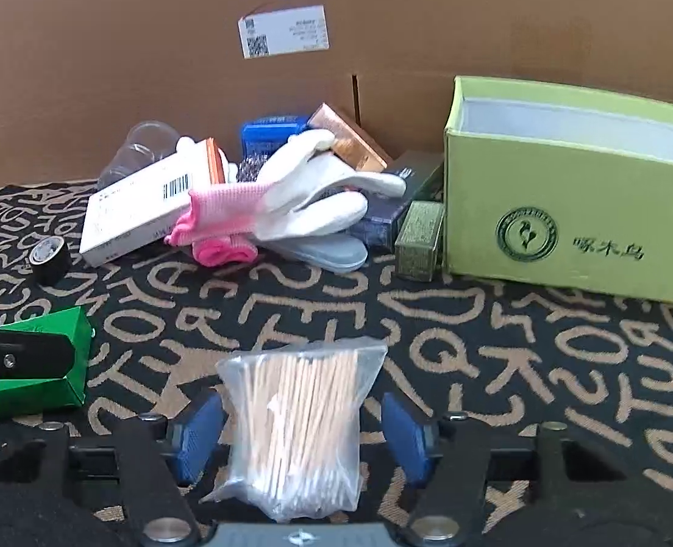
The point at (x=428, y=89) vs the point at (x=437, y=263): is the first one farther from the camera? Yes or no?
yes
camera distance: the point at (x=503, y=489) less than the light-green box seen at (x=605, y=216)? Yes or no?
yes
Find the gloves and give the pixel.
(x=300, y=204)
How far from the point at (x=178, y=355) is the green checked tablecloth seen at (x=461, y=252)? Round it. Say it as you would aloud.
not found
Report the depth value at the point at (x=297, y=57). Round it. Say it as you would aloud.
thirty-eight centimetres
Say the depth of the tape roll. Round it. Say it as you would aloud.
twenty-eight centimetres
